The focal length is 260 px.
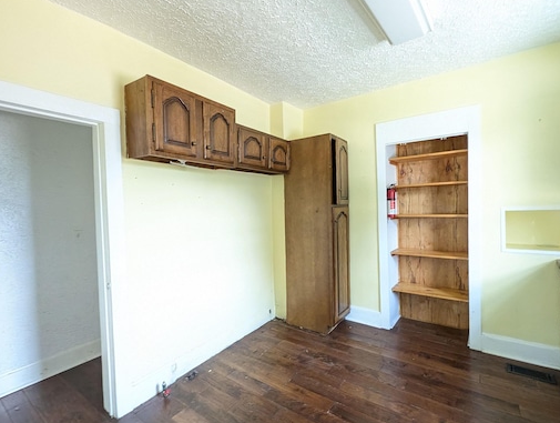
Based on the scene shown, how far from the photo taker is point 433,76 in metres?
2.37

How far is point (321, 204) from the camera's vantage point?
2654 millimetres

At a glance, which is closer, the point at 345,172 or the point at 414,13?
the point at 414,13

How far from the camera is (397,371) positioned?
2067 mm

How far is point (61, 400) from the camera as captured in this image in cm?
205

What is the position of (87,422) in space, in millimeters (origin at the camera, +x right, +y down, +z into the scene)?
(-1247, 1376, 1808)

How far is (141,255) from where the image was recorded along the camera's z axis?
76.9 inches

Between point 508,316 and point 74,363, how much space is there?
154 inches

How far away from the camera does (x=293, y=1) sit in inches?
58.8

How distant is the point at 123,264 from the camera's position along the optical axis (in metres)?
1.84

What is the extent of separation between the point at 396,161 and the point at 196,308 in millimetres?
2599

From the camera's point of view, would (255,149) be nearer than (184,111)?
No

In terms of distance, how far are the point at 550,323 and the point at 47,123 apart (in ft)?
15.1

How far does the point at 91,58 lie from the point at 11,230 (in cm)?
161

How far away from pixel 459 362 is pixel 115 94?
11.1ft

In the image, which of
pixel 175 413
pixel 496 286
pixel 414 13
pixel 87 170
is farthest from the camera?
pixel 87 170

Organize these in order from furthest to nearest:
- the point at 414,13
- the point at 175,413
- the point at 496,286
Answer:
the point at 496,286, the point at 175,413, the point at 414,13

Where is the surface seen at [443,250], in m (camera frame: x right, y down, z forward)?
(1.86, 0.43, 2.77)

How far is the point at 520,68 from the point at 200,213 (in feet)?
9.88

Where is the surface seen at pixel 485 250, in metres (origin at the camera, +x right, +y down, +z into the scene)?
(1.86, 0.35, 2.18)

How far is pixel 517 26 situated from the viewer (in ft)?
5.43

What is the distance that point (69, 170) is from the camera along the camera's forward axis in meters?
2.55

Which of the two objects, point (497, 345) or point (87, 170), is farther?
point (87, 170)
